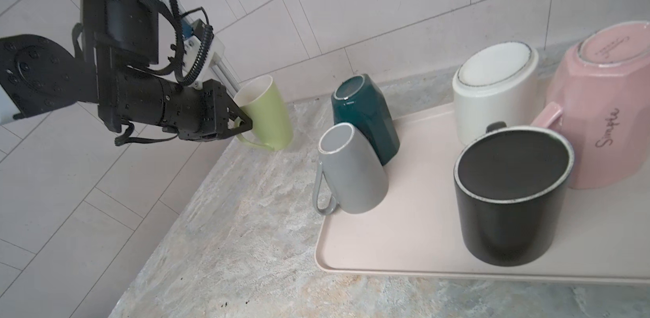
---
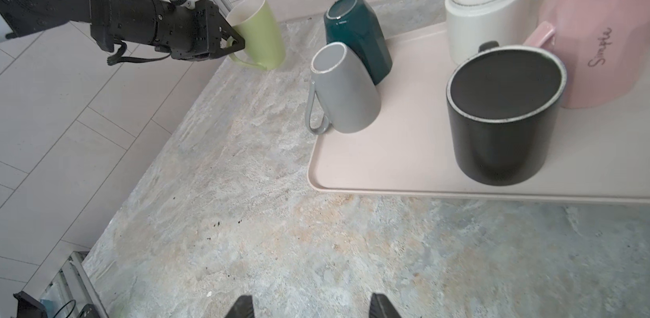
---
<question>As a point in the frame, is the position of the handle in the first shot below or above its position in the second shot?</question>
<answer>Below.</answer>
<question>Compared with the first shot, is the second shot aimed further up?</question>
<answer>No.</answer>
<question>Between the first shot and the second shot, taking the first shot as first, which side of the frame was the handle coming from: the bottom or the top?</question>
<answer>The bottom.</answer>
